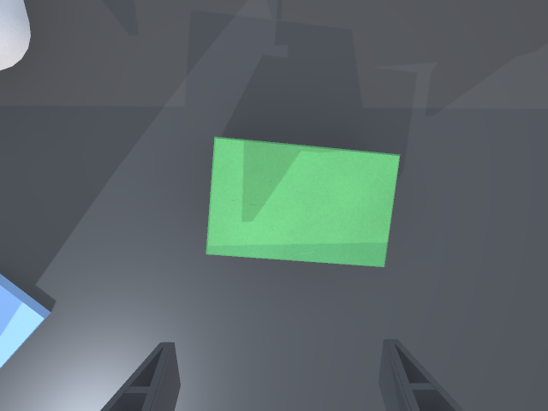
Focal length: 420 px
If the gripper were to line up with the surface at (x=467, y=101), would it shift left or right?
Right
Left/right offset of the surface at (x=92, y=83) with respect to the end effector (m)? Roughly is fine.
Left by 0.07m
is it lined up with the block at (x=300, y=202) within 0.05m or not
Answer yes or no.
Yes
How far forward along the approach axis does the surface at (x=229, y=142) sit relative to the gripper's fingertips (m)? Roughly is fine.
0.05m
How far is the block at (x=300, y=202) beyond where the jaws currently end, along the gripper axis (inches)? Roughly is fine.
2in
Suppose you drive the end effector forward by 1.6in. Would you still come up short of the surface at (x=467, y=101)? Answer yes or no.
Yes
